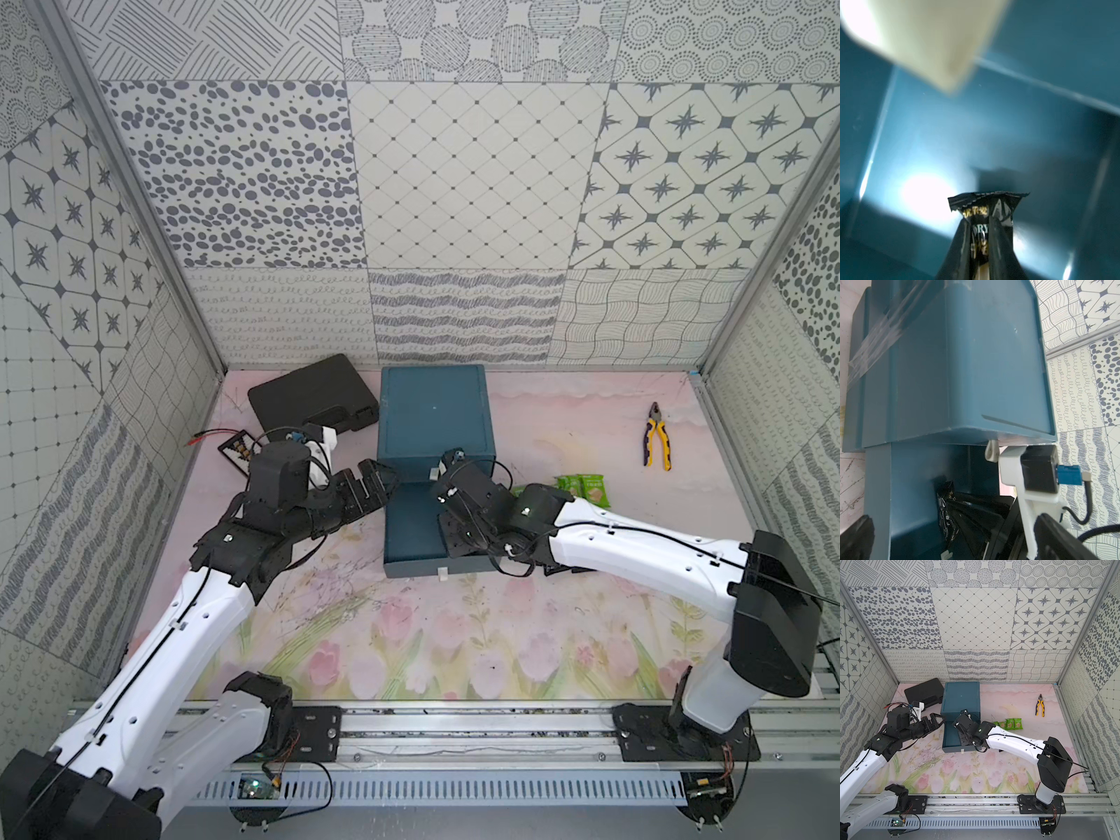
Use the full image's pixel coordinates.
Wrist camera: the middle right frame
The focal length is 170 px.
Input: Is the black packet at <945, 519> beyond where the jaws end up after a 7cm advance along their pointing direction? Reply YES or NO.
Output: YES
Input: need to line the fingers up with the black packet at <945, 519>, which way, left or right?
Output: left
